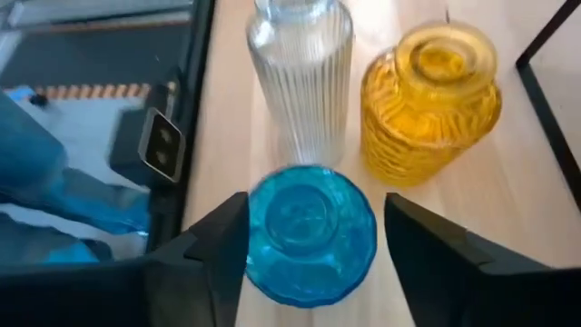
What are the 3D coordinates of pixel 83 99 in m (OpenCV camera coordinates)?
(-0.938, -0.285, 1.325)

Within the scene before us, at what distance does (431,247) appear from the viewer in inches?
2.87

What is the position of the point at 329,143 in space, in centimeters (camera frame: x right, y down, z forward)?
(2.6, -1.3, 19.5)

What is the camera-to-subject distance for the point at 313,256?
4.50 inches

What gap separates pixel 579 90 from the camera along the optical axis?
0.754ft

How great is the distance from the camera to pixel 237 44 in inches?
11.79

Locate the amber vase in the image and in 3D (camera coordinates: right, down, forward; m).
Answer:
(431,100), at (0.065, -0.028, 0.134)

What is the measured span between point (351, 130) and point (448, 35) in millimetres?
107

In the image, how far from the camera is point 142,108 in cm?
20.7

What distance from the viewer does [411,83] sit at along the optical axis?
0.444 feet

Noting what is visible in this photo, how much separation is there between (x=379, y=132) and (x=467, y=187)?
100 millimetres

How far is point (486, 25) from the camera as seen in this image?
0.27 m

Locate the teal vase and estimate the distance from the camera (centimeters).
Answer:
(309,231), 11.7 centimeters

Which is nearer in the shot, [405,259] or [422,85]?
[405,259]

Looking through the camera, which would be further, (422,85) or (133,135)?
(133,135)

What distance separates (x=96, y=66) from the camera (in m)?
1.29

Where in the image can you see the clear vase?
(300, 74)

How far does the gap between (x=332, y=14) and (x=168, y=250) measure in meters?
0.12

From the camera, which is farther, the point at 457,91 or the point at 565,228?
the point at 565,228

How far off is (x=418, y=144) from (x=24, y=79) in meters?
1.81
